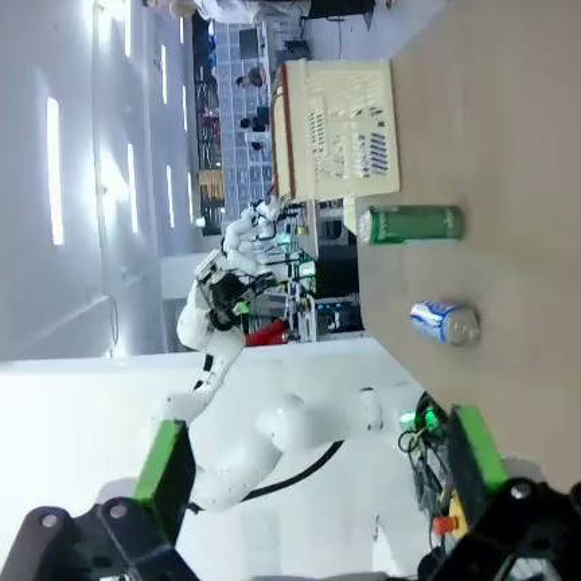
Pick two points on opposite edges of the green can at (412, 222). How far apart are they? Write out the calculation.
Actual size ≈ 4.6 cm
Edge pixels: (412, 206), (412, 241)
Apparent size = 241 − 206 = 35 px
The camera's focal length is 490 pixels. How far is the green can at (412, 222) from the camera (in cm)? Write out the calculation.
Distance from the camera = focal length × actual size ÷ apparent size = 490 × 4.6 ÷ 35 = 64.4 cm
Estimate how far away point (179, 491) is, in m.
0.12
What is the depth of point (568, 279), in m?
0.42
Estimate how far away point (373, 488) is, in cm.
150.5
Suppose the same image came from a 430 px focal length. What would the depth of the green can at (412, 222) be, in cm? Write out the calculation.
Distance from the camera = focal length × actual size ÷ apparent size = 430 × 4.6 ÷ 35 = 56.5 cm
